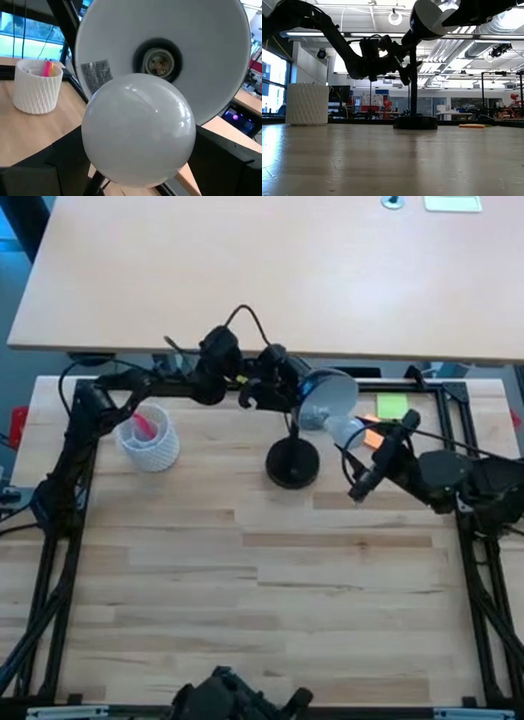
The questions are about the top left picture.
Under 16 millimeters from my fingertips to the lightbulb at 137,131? no
